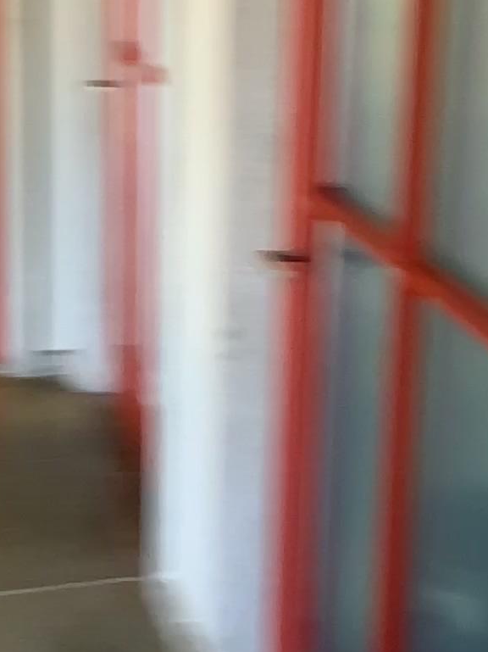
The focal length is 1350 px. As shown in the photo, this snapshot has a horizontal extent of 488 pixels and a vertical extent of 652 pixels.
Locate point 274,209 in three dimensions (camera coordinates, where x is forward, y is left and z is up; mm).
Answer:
(2117, -49, 184)

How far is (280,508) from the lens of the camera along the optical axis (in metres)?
2.15

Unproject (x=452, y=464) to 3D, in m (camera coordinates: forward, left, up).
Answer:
(2.65, -0.40, -0.26)

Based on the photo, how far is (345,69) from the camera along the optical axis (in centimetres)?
218

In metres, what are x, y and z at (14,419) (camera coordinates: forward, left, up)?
(3.97, 0.67, -0.27)

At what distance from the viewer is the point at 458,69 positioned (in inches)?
104

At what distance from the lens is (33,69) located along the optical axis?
13.3ft

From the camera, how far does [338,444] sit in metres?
2.14

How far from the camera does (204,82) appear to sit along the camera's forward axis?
2252 millimetres

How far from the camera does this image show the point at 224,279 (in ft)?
7.48

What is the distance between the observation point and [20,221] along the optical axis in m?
4.20

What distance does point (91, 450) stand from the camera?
378cm
